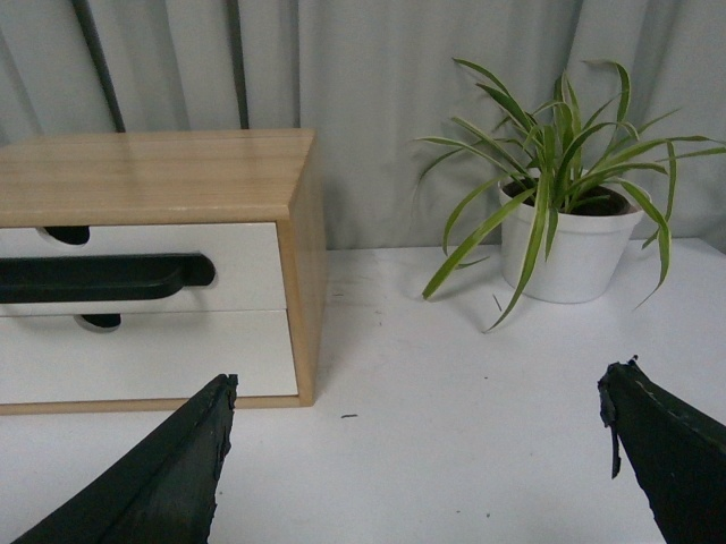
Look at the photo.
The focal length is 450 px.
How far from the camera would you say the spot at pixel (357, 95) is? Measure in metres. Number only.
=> 0.580
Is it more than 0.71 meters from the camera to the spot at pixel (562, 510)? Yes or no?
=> no
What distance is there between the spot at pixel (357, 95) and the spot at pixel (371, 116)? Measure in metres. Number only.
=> 0.032
